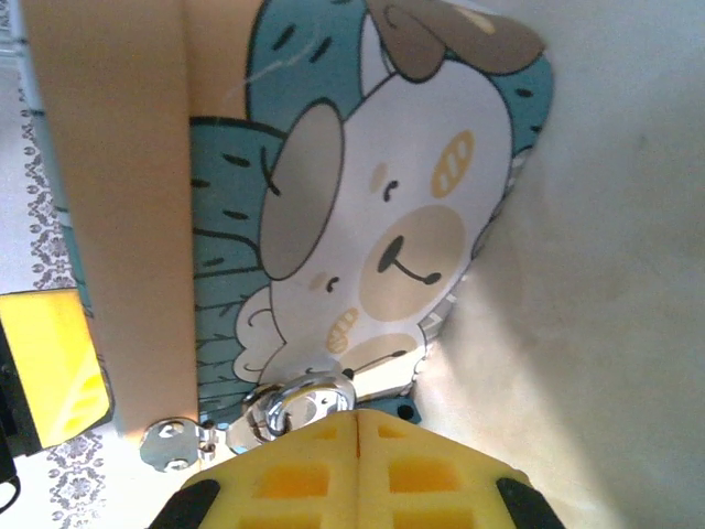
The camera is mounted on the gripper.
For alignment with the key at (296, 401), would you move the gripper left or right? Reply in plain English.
Horizontally, the key at (296, 401) is offset from the gripper to the left.
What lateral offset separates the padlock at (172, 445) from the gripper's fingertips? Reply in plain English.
The sideways correction needed to align the end effector with the padlock at (172, 445) is 4.0 centimeters to the left.
